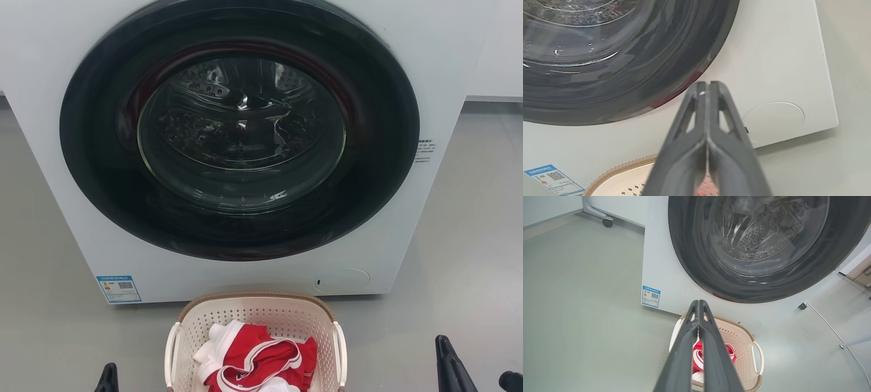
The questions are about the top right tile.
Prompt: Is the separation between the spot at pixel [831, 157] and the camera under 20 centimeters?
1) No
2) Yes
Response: 1

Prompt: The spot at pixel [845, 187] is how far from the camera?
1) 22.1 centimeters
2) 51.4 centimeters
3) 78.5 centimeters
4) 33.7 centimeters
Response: 2

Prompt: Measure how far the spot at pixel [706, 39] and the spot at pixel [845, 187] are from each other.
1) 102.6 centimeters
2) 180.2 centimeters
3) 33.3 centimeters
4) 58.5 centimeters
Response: 3

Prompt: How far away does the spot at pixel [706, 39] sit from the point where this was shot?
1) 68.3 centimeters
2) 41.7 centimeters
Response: 2

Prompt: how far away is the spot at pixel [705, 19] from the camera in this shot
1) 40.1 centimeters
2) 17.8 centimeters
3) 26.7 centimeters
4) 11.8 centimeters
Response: 1

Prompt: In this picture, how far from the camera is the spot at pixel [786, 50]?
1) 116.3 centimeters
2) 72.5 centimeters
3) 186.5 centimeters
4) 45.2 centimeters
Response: 4

